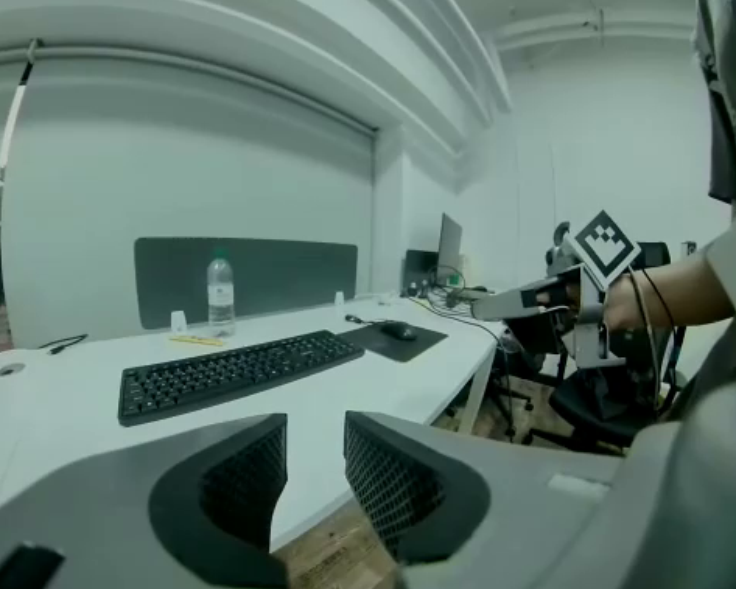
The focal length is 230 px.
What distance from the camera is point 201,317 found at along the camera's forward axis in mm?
532

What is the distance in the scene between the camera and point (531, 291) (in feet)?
0.76

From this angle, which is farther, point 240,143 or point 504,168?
point 504,168

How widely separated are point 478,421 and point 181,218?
195.6cm

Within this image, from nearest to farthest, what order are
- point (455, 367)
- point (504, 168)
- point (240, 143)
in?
point (455, 367)
point (240, 143)
point (504, 168)

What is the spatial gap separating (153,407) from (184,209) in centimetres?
74.7

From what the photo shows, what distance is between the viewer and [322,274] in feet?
2.83

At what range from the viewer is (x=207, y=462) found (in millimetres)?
52

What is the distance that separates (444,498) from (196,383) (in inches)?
14.12

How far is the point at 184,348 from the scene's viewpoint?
0.41m

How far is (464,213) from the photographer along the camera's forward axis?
2.00 metres

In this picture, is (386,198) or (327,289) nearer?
(327,289)

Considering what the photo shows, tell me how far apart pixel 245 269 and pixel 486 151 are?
7.132 feet

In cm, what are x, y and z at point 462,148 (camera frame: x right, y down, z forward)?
(89.3, -129.6, 190.4)

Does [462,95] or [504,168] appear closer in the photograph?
[462,95]

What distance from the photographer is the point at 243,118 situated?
0.76 metres

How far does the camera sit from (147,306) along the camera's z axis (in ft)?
1.36

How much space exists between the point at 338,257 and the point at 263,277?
329 millimetres

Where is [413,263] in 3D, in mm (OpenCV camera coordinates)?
(264, -180, 1374)

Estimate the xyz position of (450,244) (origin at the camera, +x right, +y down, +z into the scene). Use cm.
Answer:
(52.8, -31.3, 148.0)

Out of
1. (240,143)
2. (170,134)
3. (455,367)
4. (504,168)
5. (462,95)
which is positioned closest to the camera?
(455,367)

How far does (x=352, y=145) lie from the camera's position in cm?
125.0

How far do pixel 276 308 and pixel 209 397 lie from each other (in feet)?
1.58
